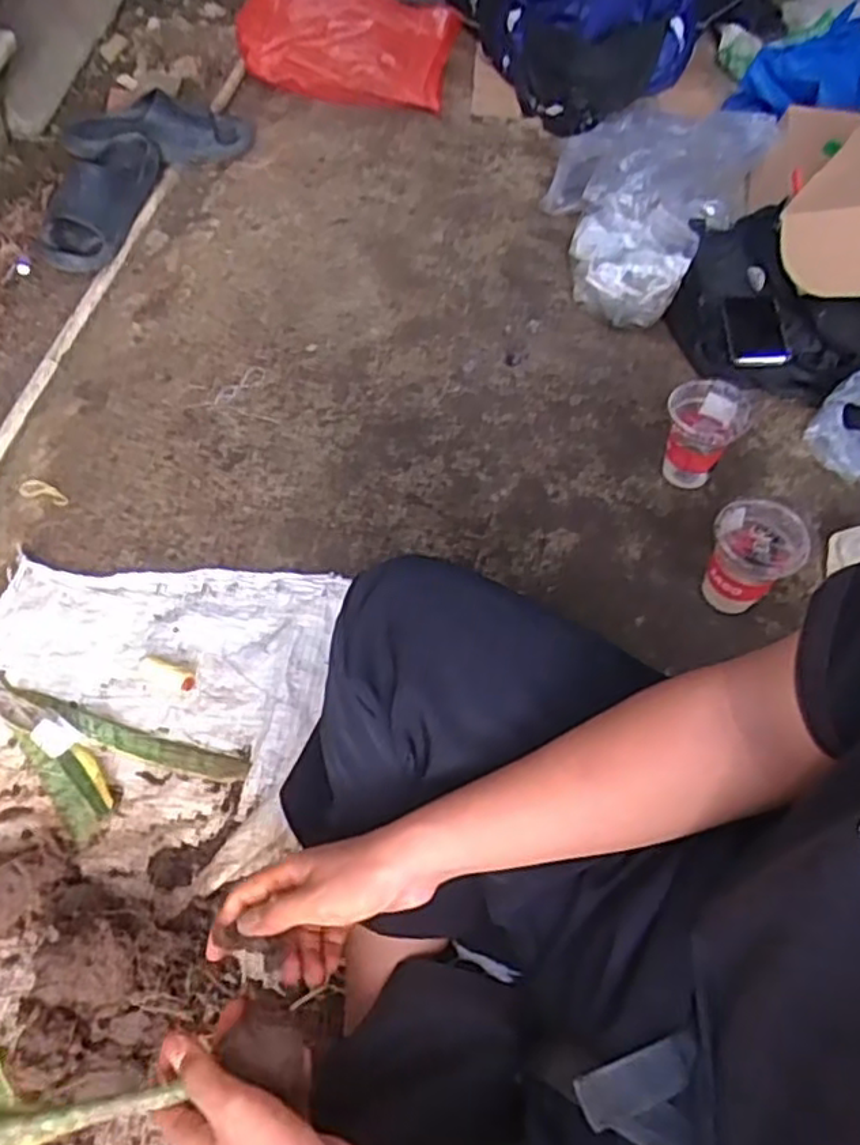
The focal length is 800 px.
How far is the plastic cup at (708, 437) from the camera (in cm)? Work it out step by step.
Edges: (697, 379), (697, 489)
Real size ≈ 13.1 cm
Apparent size = 489 - 379 = 110 px
Depth = focal length · real size / apparent size = 800 · 13.1 / 110 = 95.3 cm
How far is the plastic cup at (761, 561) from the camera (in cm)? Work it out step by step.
Edges: (743, 498), (743, 612)
Real size ≈ 12.1 cm
Apparent size = 612 - 498 = 114 px
Depth = focal length · real size / apparent size = 800 · 12.1 / 114 = 84.9 cm
